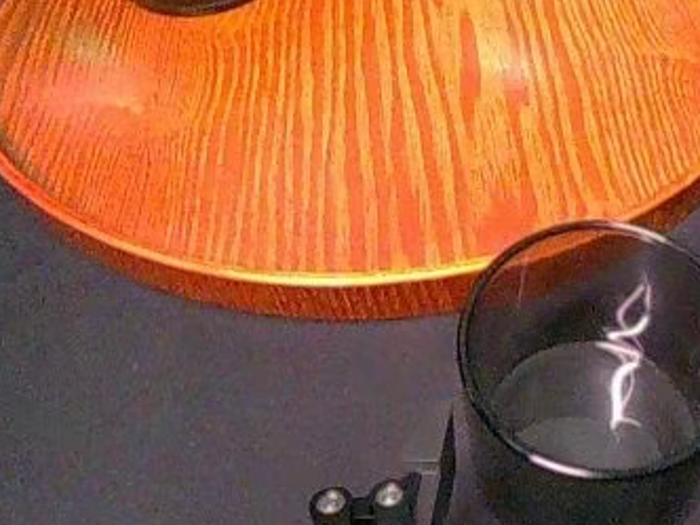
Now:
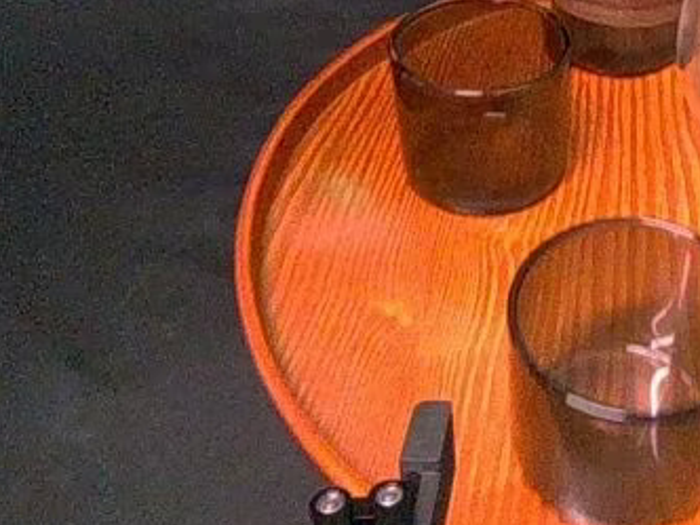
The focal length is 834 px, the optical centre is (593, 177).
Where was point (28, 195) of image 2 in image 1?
out of view
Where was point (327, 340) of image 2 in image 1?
[62, 135]
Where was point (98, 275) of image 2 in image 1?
out of view
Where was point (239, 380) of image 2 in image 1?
out of view
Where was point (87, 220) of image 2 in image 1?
out of view
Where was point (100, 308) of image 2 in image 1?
out of view
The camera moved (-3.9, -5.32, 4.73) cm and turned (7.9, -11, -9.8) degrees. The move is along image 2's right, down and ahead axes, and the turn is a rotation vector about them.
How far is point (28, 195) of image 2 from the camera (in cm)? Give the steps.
In image 1: out of view, so can't triangulate
Depth ~ 32.6 cm
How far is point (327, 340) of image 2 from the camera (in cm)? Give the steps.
In image 1: (62, 135)
Lens distortion: small
With the camera's turn undone = (62, 135) rotated by (-7.9, 11, 9.8) degrees = (270, 180)
Shift in y = 180 - 340 = -160 px
Pixels from centre = 180 - 177 = 3 px
Depth = (focal length * move down - pixels from centre * move ahead) / shift = (834 * (-5.32) - 3 * 4.73) / (-160) = (-4436.88 - 14.19) / (-160) = -4451.07 / (-160) = 27.8 cm
